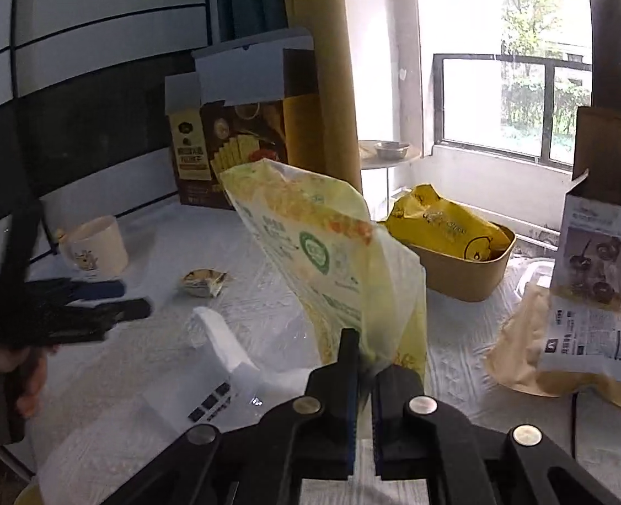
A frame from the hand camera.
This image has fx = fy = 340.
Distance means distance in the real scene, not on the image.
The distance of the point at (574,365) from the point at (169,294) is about 479 millimetres.
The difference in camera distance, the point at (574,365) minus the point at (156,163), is -606 millimetres.
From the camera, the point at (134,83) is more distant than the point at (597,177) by 437 millimetres.
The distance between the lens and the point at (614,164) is 250 millimetres.
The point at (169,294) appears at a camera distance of 447 millimetres.
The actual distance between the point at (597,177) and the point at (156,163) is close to 908 millimetres.
